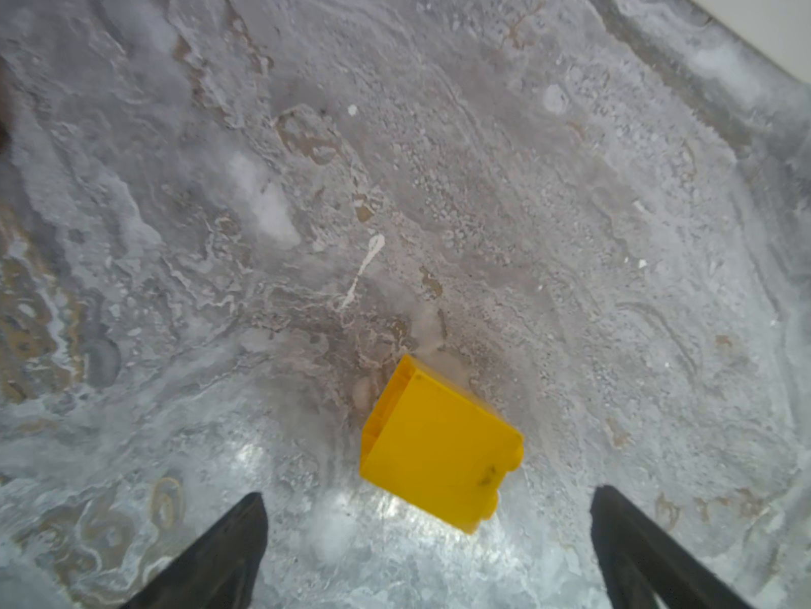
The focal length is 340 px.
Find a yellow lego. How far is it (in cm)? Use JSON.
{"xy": [440, 451], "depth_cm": 9.7}
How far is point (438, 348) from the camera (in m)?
0.13
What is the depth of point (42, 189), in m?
0.10
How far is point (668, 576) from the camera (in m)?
0.07
